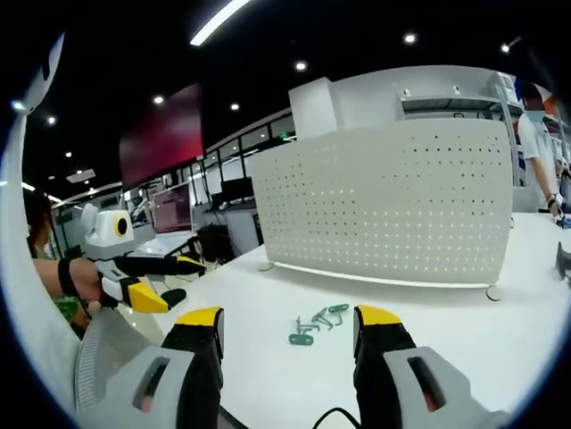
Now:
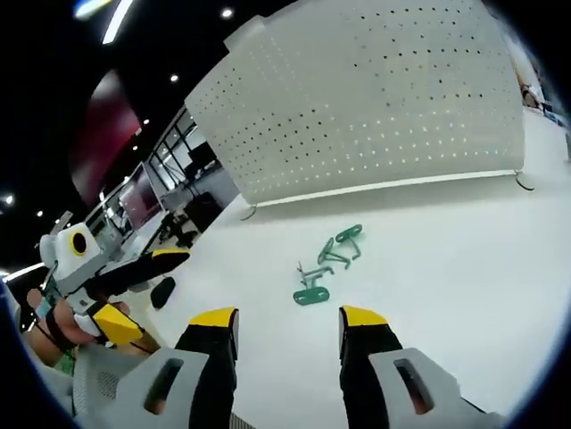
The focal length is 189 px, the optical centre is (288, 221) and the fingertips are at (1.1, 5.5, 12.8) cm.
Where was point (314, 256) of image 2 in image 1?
[310, 316]
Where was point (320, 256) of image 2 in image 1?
[314, 317]
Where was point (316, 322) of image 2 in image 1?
[302, 361]
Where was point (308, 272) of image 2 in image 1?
[302, 324]
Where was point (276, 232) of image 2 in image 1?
[284, 289]
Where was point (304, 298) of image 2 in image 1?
[295, 340]
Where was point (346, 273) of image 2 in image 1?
[328, 333]
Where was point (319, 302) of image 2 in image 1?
[306, 345]
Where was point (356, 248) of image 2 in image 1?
[340, 318]
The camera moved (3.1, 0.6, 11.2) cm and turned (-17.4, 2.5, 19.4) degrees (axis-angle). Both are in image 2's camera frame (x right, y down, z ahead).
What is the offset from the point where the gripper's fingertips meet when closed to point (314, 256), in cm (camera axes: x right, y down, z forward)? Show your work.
Match in image 1: (310, 316)
Lens distortion: too large to triangulate
Depth by eye ≈ 28.3 cm
Right of the camera ≈ 4.0 cm
Down from the camera ≈ 5.4 cm
Offset = (right, down, depth) − fingertips = (4.0, 5.4, 28.3) − (1.1, 5.5, 12.8) = (2.9, -0.1, 15.5) cm
Between the fingers? no
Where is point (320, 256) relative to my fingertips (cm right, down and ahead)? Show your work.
Match in image 1: (314, 317)
Lens distortion: too large to triangulate
Depth by eye ≈ 26.1 cm
Right of the camera ≈ 4.6 cm
Down from the camera ≈ 5.0 cm
Offset = (right, down, depth) − fingertips = (4.6, 5.0, 26.1) − (1.1, 5.5, 12.8) = (3.5, -0.5, 13.3) cm
Between the fingers? no
